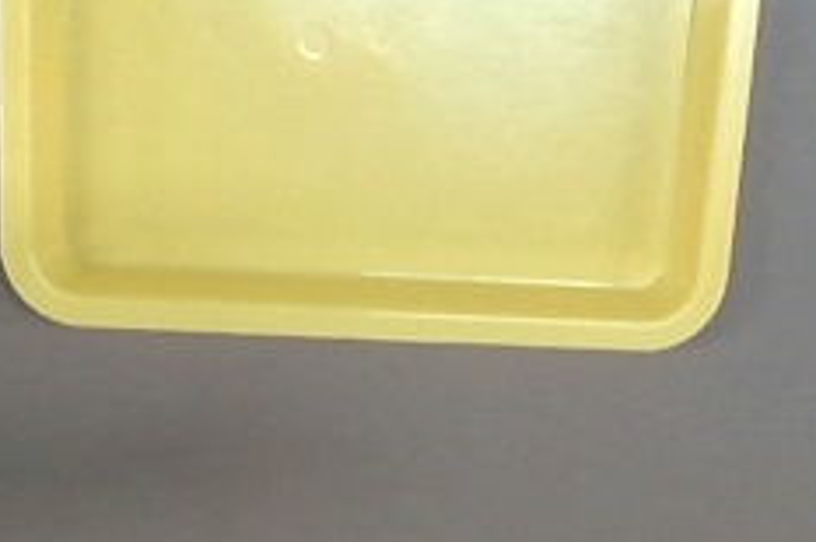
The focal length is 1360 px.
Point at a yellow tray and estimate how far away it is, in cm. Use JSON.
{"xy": [383, 8], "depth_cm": 61.5}
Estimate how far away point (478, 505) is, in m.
0.68
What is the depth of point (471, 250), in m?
0.65
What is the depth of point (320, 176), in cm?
63.3
